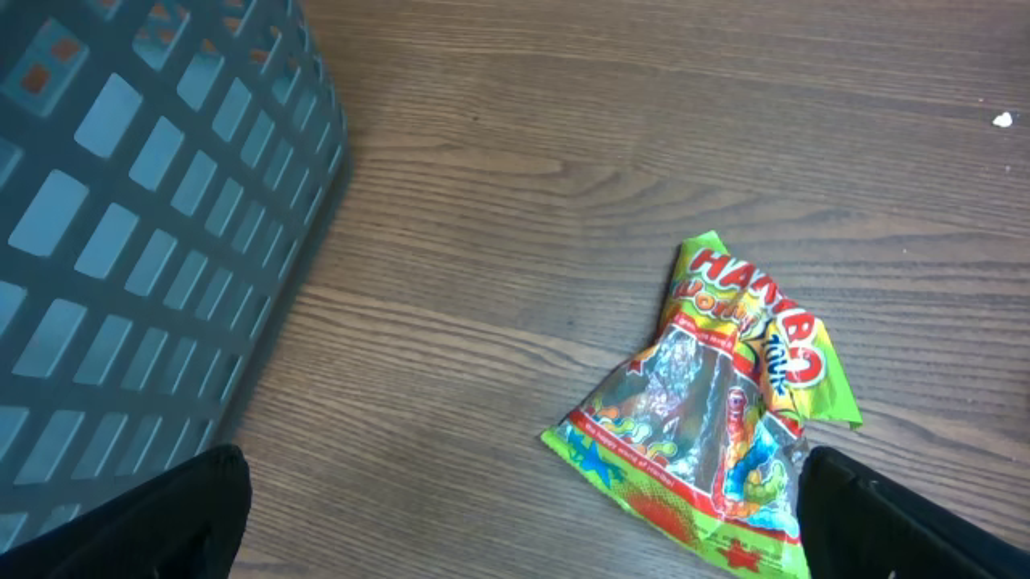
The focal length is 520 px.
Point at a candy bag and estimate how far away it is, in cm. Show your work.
Position in the image: (681, 436)
Edge pixels: (658, 527), (812, 317)
Apparent span = √((812 - 658)² + (527 - 317)²) = 260 px
Physical span ≈ 13.4 cm
Distance from the camera = focal length × physical span / apparent span = 520 × 13.4 / 260 = 26.8 cm
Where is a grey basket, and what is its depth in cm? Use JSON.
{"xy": [173, 127], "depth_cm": 19.6}
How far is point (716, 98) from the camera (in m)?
0.37
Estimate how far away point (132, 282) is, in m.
0.20
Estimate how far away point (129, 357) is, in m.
0.21
